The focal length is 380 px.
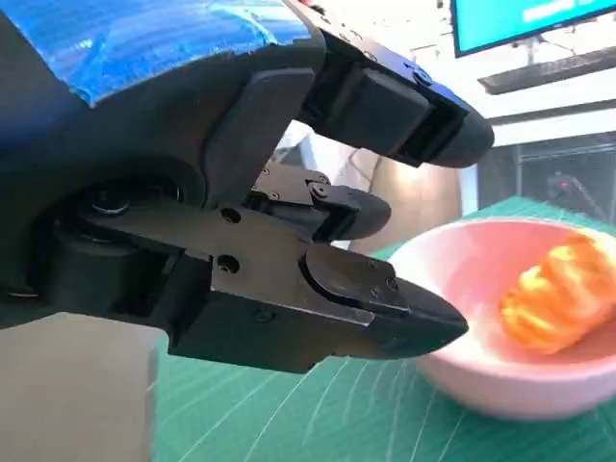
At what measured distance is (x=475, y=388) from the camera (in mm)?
250

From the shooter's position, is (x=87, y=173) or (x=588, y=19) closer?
(x=87, y=173)

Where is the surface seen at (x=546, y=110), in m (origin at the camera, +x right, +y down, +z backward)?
(0.612, -0.315, -0.955)

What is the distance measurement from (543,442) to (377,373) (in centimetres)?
13.7

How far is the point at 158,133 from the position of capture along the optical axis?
57mm

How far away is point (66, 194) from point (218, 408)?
0.36 meters

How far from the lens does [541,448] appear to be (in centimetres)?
26.5

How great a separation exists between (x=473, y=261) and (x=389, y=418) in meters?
0.18

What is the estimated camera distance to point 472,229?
15.36 inches

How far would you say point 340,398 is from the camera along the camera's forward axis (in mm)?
343

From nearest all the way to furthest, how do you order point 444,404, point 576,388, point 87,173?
1. point 87,173
2. point 576,388
3. point 444,404

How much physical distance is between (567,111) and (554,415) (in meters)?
0.96

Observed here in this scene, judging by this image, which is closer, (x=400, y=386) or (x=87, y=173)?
(x=87, y=173)

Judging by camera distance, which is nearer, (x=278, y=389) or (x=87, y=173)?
(x=87, y=173)

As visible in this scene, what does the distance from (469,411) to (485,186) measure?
1.11 metres

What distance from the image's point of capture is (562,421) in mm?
278

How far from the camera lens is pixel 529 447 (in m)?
0.27

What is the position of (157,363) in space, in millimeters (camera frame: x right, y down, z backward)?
(-177, 154, -446)

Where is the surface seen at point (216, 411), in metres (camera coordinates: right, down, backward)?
(-0.088, 0.173, -0.364)

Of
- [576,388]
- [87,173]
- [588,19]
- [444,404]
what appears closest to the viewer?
[87,173]

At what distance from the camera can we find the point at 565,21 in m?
0.94

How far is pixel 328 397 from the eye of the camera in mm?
347

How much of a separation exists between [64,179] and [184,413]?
0.38m
